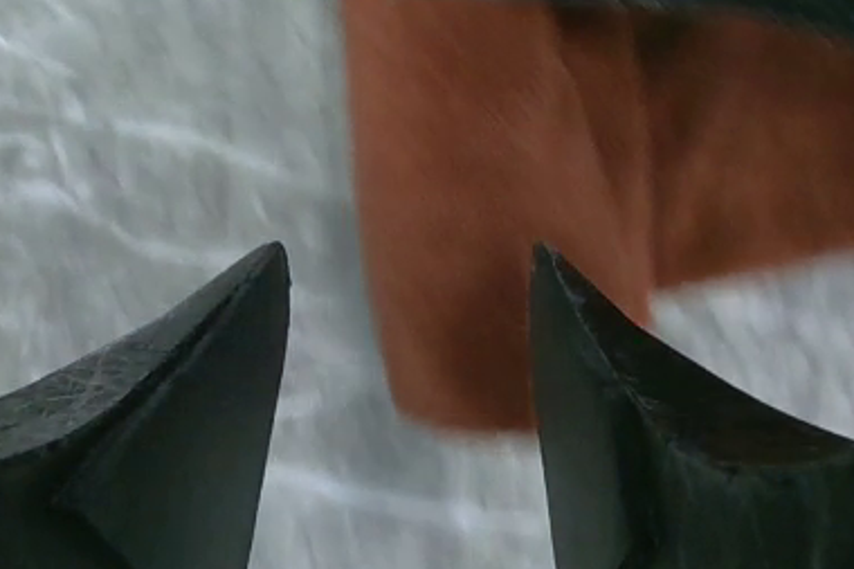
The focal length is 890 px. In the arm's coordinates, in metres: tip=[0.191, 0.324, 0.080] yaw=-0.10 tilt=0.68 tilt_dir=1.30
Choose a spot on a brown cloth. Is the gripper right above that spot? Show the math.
Brown cloth: pixel (679, 151)
Going straight down, the gripper lands at: (393, 228)
Error right in the picture ≈ 0.073 m
Error up in the picture ≈ 0.006 m
Picture right, in the arm's axes = (cos(yaw), sin(yaw)) = (cos(-0.10), sin(-0.10)) = (0.995, -0.100)
Picture up, in the arm's axes = (-sin(yaw), cos(yaw)) = (0.100, 0.995)
Move = error right · picture right + error up · picture up = 0.073 · (0.995, -0.100) + 0.006 · (0.100, 0.995) = (0.073, -0.001) m
Target = tip + move = (0.191, 0.324) + (0.073, -0.001) = (0.264, 0.323) m
Distance to move = √(0.073² + (-0.001)²) = 0.073 m
Lined up (within 0.02 m)? 0.073 ≥ 0.02, so no
